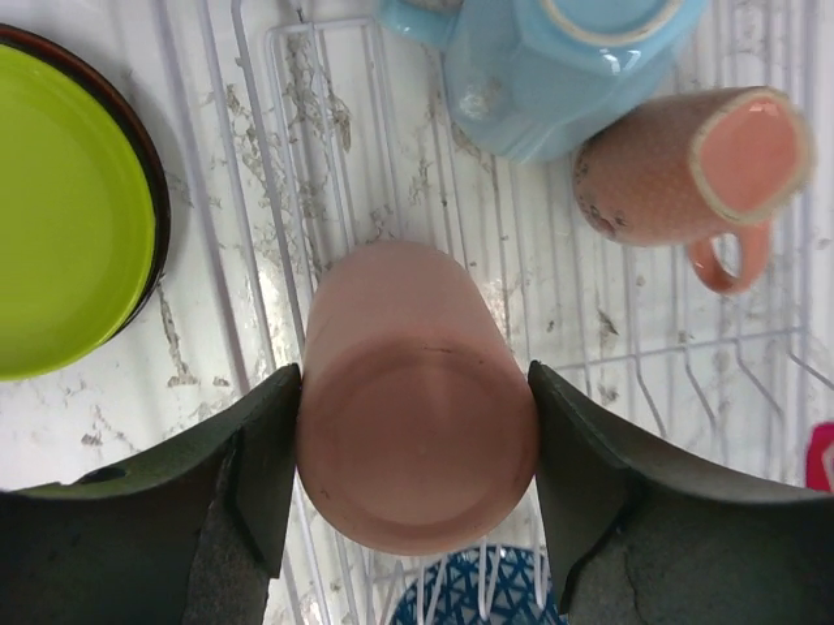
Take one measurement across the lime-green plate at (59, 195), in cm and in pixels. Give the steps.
Real size ≈ 13.4 cm
Edges: (85, 63), (85, 354)
Apparent size = 354 - 63 = 291 px
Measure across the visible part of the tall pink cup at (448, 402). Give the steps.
Real size ≈ 5.7 cm
Edges: (302, 388), (535, 411)
Apparent size = sqrt((535 - 302)^2 + (411 - 388)^2) = 234 px
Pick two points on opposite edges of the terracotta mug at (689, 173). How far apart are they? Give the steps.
Real size ≈ 6.9 cm
Edges: (654, 245), (733, 88)
Apparent size = sqrt((733 - 654)^2 + (245 - 88)^2) = 176 px
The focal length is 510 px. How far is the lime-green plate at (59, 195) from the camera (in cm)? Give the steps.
Distance = focal length * real size / apparent size = 510 * 13.4 / 291 = 23.5 cm
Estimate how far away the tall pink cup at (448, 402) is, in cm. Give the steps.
Distance = focal length * real size / apparent size = 510 * 5.7 / 234 = 12.4 cm
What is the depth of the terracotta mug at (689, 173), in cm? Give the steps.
Distance = focal length * real size / apparent size = 510 * 6.9 / 176 = 20.0 cm
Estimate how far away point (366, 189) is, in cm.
27.2
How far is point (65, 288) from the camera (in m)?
0.249
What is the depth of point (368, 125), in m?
0.266
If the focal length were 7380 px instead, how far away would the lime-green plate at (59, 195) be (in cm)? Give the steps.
Distance = focal length * real size / apparent size = 7380 * 13.4 / 291 = 339.8 cm
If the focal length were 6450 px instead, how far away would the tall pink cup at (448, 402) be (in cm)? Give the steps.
Distance = focal length * real size / apparent size = 6450 * 5.7 / 234 = 157.1 cm
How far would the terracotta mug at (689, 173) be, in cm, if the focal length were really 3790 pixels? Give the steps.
Distance = focal length * real size / apparent size = 3790 * 6.9 / 176 = 148.6 cm
